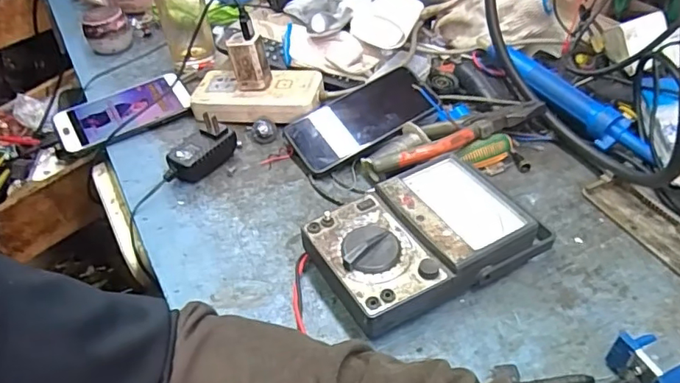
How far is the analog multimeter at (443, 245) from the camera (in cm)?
45.2
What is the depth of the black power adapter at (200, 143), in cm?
56.1
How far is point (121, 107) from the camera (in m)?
0.63
